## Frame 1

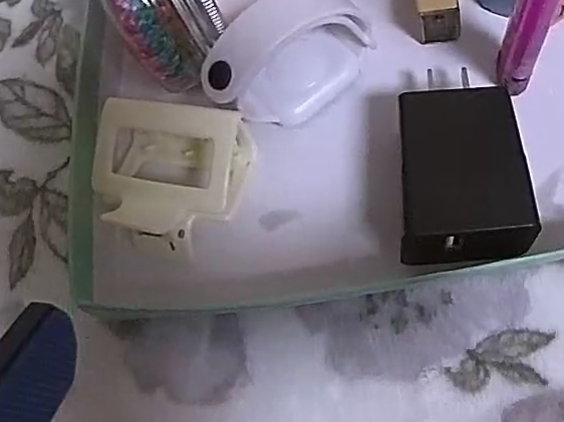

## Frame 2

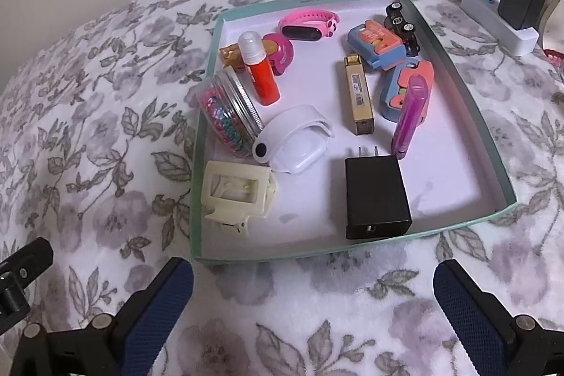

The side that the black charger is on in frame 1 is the right.
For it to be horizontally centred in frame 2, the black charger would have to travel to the left.
